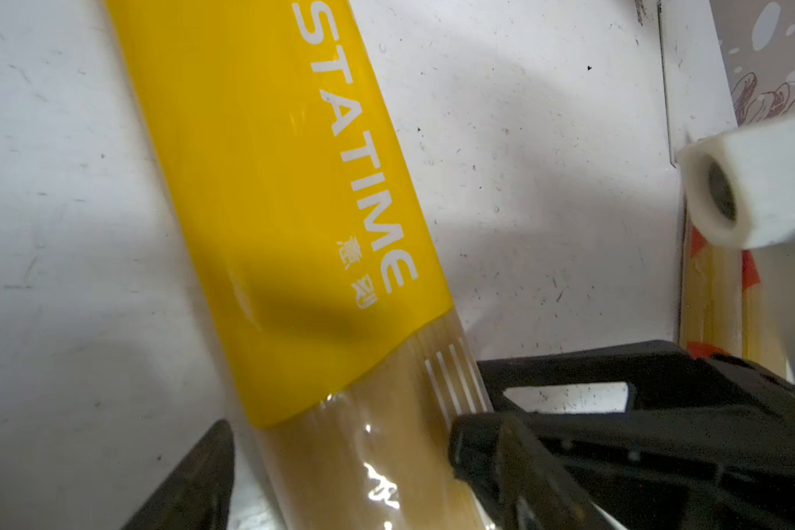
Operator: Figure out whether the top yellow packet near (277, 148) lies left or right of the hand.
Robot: Left.
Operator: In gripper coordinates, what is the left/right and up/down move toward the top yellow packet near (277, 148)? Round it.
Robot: It's 0.03 m left and 0.05 m up.
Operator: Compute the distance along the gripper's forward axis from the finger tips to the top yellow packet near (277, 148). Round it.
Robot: That'd be 0.05 m.
